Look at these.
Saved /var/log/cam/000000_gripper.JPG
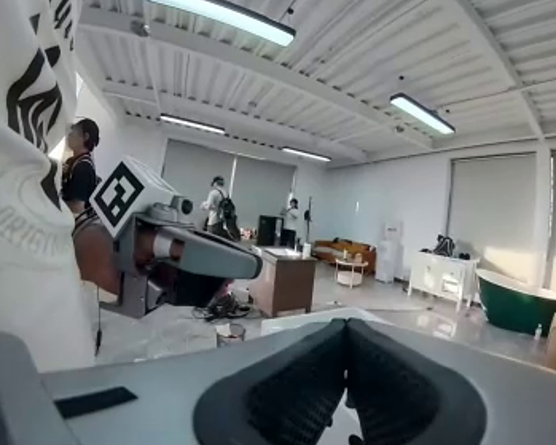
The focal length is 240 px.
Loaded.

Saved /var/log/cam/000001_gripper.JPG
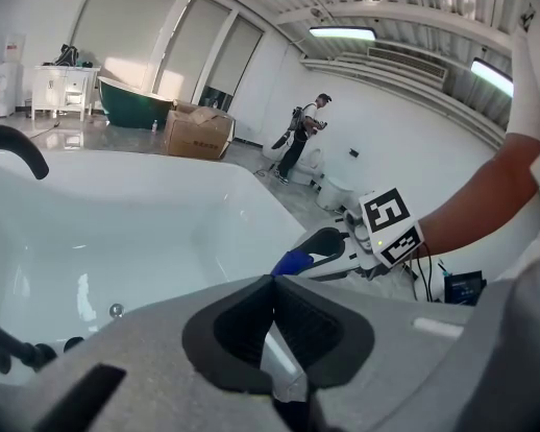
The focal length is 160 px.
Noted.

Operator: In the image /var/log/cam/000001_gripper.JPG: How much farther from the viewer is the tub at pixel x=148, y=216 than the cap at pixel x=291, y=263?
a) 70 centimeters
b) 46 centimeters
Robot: b)
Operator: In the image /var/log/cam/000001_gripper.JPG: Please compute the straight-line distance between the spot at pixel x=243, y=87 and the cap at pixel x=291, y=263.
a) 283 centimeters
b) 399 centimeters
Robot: b)
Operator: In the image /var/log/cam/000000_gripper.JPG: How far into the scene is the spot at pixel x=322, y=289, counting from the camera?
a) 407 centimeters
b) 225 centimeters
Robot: a)
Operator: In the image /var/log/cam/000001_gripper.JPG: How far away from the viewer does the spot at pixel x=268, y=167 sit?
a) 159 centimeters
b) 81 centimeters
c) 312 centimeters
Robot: c)
